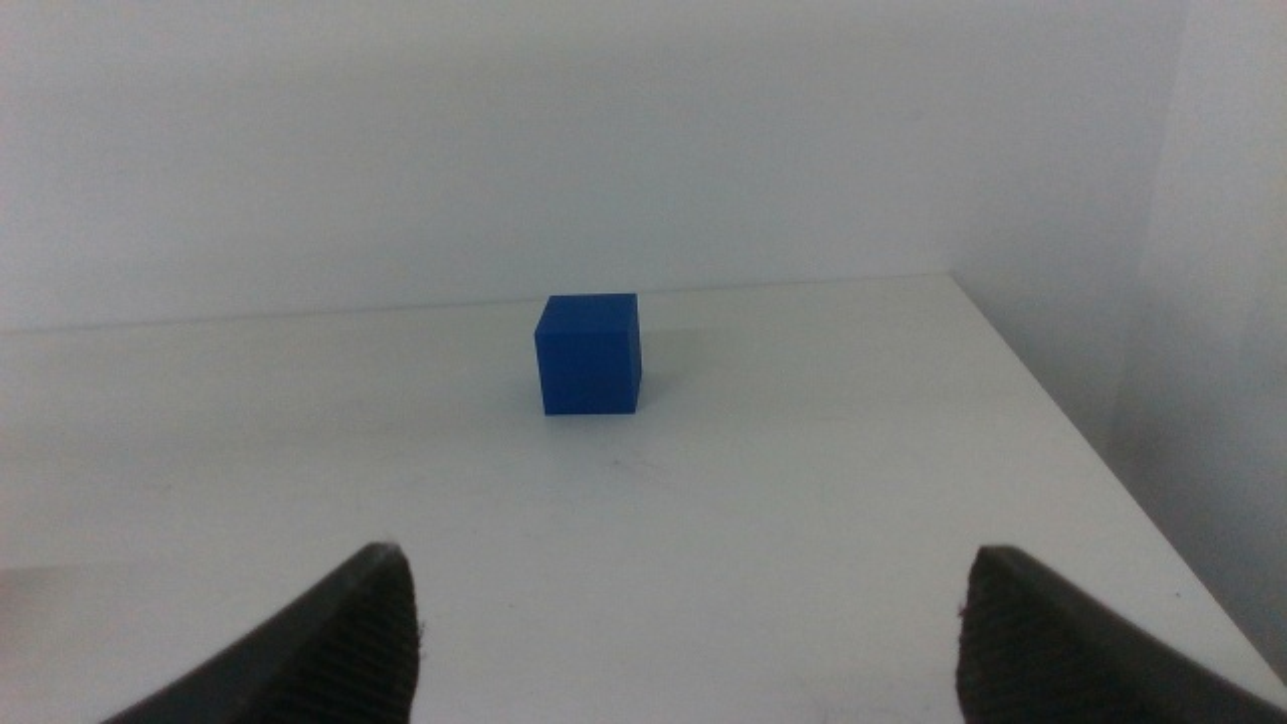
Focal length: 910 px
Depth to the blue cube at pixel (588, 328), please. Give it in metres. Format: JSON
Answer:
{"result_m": 0.473}
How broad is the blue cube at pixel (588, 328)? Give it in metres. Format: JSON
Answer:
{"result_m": 0.055}
